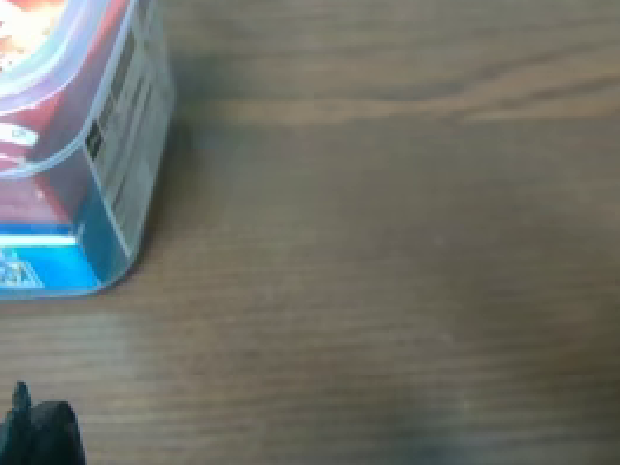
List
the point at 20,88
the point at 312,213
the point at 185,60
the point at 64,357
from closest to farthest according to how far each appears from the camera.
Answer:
the point at 20,88, the point at 64,357, the point at 312,213, the point at 185,60

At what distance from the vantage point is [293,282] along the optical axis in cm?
27.1

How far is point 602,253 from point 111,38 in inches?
7.05

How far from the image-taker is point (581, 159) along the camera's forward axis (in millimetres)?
291

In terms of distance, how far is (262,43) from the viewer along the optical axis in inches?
14.03

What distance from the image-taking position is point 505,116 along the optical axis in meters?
0.310

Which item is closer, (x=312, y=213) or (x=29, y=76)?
(x=29, y=76)

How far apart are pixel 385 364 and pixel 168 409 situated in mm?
67

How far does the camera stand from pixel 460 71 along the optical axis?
1.084ft

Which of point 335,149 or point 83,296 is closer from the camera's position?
point 83,296

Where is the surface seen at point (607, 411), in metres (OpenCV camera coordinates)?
(0.091, 0.055, 0.225)

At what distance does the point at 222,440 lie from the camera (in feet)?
0.782

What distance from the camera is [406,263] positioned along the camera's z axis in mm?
270

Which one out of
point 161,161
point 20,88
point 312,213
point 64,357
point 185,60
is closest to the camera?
point 20,88

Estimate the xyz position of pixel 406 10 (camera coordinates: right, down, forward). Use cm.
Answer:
(4.7, -10.7, 36.3)

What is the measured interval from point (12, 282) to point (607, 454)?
0.642ft

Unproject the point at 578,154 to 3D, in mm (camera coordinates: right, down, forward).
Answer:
(108, -31, 292)

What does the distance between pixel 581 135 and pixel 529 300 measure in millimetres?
86

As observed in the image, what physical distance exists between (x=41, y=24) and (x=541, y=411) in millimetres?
201

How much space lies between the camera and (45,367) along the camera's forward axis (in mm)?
262

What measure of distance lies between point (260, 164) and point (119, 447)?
0.117 m

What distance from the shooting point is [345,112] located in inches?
12.69

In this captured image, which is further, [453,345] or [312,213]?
[312,213]
